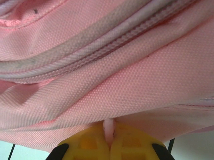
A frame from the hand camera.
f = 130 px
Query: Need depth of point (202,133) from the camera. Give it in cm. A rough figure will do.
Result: About 13 centimeters
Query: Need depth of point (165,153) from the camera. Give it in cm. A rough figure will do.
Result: About 6 centimeters
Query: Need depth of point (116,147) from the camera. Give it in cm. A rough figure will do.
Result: About 6 centimeters
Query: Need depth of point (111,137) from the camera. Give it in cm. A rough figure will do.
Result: About 7 centimeters
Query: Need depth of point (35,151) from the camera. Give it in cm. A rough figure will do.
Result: About 18 centimeters
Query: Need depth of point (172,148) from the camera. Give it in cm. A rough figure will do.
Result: About 14 centimeters
